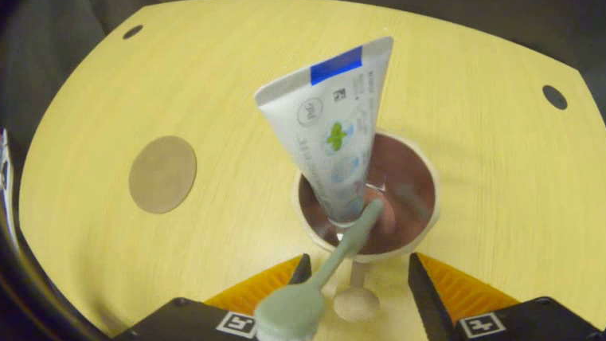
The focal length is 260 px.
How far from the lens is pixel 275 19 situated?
1.224 feet

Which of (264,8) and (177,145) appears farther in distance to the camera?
(264,8)

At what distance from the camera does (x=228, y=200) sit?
25.3 centimetres

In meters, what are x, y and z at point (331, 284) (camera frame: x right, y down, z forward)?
(0.020, 0.119, 0.213)

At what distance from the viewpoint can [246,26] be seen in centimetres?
37.4

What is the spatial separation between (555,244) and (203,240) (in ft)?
1.300

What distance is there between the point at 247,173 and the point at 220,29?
32.5 cm

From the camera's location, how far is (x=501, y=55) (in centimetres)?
29.5

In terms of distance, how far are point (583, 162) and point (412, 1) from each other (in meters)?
0.432

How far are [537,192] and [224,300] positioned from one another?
32.9cm

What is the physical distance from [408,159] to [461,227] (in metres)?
0.140

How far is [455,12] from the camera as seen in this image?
1.004 ft

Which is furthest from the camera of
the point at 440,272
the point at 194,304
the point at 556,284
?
the point at 556,284

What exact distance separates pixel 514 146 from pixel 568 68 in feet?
1.212

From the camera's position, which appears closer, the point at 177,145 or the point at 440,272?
the point at 440,272

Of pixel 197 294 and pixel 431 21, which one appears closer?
pixel 197 294

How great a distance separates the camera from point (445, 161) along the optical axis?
0.240 m

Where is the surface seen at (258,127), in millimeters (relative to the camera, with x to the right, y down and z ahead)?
(-52, -53, 282)

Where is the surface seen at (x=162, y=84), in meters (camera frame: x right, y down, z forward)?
(-0.235, -0.140, 0.338)

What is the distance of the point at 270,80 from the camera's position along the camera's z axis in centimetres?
30.9

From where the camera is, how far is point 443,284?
0.095m

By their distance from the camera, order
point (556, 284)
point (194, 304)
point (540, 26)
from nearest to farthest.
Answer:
point (194, 304), point (556, 284), point (540, 26)

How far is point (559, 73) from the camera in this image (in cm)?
26.7
